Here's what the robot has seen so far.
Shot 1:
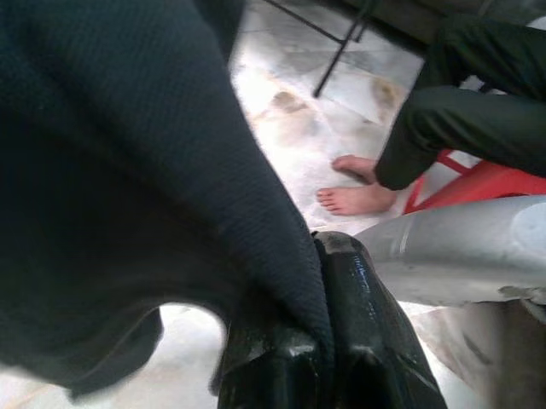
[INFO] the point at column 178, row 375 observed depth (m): 0.697
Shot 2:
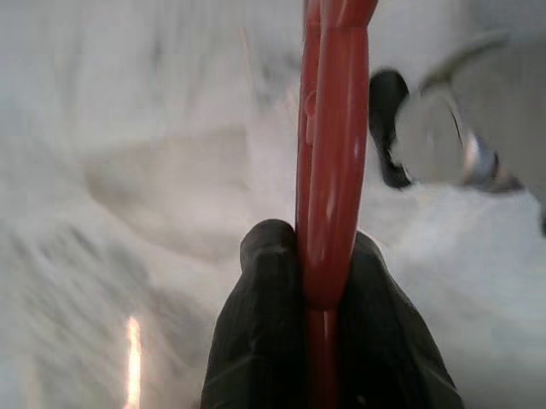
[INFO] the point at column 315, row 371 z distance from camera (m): 0.063
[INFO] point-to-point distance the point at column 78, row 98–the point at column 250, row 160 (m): 0.358
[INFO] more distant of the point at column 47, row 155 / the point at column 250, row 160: point at column 47, row 155
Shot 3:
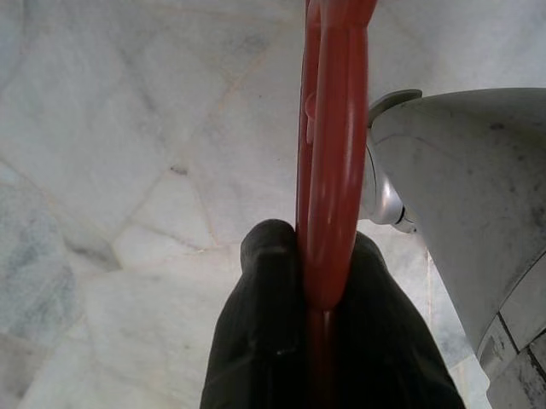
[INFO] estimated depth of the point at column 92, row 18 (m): 0.568
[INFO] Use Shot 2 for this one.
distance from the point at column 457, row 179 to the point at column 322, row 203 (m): 0.210
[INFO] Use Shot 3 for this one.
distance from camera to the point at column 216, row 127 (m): 0.597
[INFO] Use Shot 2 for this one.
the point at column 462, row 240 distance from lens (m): 0.596
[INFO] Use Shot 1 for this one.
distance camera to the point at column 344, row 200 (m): 1.009
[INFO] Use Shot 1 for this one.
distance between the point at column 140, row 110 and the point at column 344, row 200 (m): 0.973
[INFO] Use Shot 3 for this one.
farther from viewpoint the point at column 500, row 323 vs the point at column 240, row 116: point at column 240, row 116
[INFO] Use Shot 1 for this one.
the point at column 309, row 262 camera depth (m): 0.062
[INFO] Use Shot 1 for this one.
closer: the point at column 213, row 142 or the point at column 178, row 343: point at column 213, row 142
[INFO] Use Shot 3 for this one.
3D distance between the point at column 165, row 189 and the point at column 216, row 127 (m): 0.152
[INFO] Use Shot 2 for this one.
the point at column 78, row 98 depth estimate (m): 0.647
